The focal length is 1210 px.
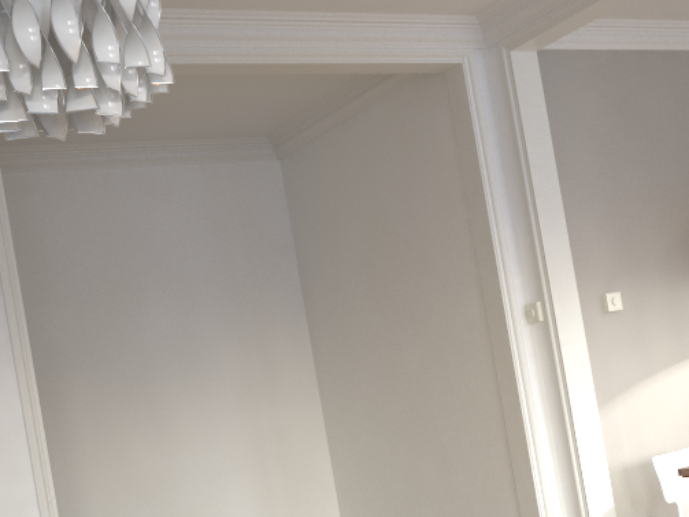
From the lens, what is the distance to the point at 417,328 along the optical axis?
593cm

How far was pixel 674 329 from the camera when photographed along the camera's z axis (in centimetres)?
566

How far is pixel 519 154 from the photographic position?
17.3 ft

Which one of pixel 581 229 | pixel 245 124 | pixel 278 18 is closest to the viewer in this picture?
pixel 278 18

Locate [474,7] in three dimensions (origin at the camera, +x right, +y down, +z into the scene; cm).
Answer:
(55, -105, 521)

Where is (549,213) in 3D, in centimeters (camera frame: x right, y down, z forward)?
(89, -20, 525)

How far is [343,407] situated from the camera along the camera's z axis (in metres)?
6.72

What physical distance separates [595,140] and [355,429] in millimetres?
2091

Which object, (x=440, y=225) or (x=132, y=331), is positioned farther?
(x=132, y=331)

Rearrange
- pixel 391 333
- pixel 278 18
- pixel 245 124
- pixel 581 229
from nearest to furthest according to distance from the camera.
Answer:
1. pixel 278 18
2. pixel 581 229
3. pixel 391 333
4. pixel 245 124

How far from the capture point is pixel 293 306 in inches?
275

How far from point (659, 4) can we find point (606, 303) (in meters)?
1.38

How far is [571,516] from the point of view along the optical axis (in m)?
5.17

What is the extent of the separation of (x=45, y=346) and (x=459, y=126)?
2.44 metres

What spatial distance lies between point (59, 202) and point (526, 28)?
106 inches

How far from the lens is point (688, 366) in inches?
223

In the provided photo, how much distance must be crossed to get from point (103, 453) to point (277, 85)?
2.09 m

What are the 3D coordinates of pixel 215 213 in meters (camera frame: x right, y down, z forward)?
(-0.71, -0.24, 6.88)

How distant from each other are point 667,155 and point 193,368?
2.74 metres

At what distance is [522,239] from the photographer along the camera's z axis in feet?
17.5

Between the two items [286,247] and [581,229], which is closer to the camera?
[581,229]

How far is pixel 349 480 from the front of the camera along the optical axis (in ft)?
22.1

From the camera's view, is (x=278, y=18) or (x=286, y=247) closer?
(x=278, y=18)
